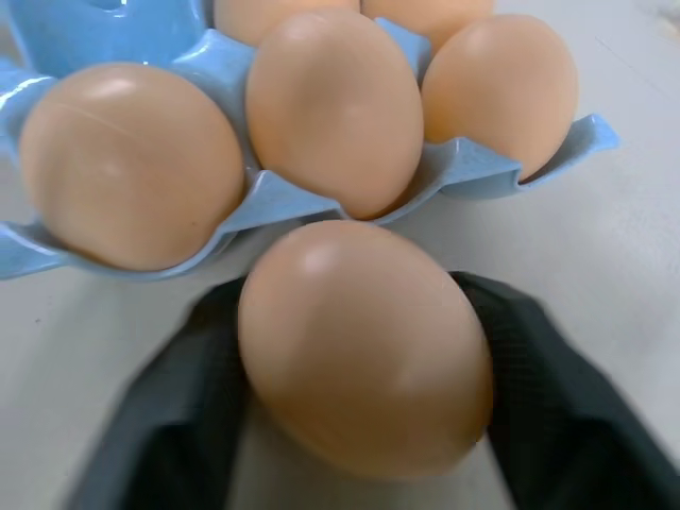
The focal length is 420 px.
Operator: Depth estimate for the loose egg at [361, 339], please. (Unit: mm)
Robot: 64 millimetres
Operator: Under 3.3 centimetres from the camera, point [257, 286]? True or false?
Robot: False
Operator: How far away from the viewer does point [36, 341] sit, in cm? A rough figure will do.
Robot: 9 centimetres
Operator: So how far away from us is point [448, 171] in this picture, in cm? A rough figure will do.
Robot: 9 centimetres
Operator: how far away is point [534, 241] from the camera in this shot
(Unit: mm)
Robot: 119 millimetres
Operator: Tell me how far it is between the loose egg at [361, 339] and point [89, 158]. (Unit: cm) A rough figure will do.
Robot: 5 centimetres
